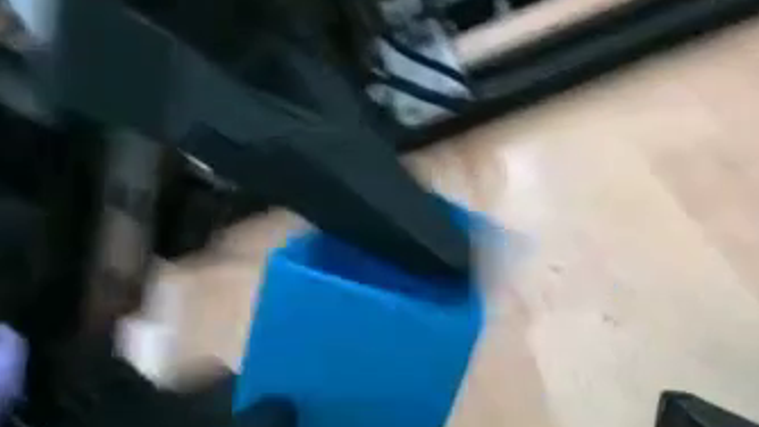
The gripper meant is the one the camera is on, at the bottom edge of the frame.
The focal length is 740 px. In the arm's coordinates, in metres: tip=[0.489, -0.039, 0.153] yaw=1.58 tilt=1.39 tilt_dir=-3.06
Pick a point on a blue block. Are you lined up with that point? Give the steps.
Blue block: pixel (362, 335)
Where the gripper would land if lowered straight down: (469, 420)
Error right in the image ≈ -0.011 m
Error up in the image ≈ 0.004 m
Image right, in the arm's axes = (cos(yaw), sin(yaw)) = (cos(1.58), sin(1.58)) = (-0.009, 1.000)
Image up, in the arm's axes = (-sin(yaw), cos(yaw)) = (-1.000, -0.009)
Move = error right × image right + error up × image up = -0.011 × (-0.009, 1.000) + 0.004 × (-1.000, -0.009) = (-0.004, -0.011) m
Target = tip + move = (0.489, -0.039) + (-0.004, -0.011) = (0.485, -0.050) m
Distance to move = √((-0.004)² + (-0.011)²) = 0.012 m
Lined up (within 0.02 m)? 0.012 < 0.02, so yes
